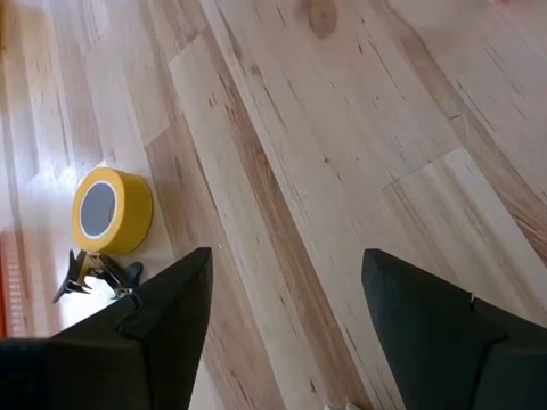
Q1. Where does the yellow tape roll @ (112, 201) sit, left or right, with respect to the gripper?
A1. left

Q2. Robot self-check: advance 60 mm in gripper direction; still short of the yellow tape roll @ (112, 201)? Answer yes or no.
A2. Yes.

